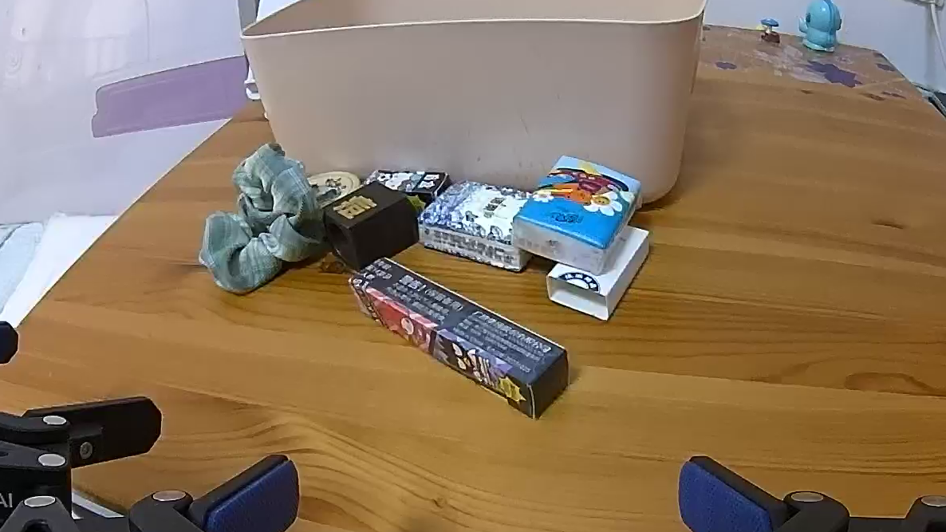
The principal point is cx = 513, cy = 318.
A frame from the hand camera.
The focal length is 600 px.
Camera-frame coordinates of the blue tissue pack (x right, y forward, z up), in m? (0.037, 0.286, 0.055)
What would the coordinates of the green plaid scrunchie be in the camera's reference frame (x right, y forward, z up), in m? (-0.147, 0.345, 0.059)
What are the coordinates, in m, of the blue figurine in a camera-centered frame with axes x right, y forward, z up? (0.391, 0.591, 0.369)
